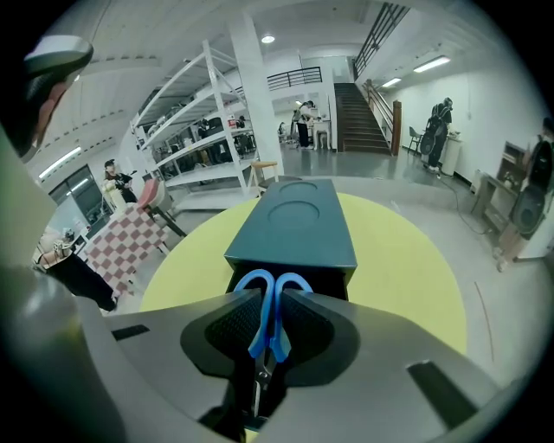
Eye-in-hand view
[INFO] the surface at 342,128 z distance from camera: 7 feet
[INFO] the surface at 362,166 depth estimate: 5 feet
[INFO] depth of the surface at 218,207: 6 feet
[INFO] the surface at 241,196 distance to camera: 6 feet
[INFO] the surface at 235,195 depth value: 6 feet
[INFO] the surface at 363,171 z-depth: 5 feet
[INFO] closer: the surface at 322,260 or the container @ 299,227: the surface at 322,260
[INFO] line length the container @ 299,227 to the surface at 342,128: 11 feet
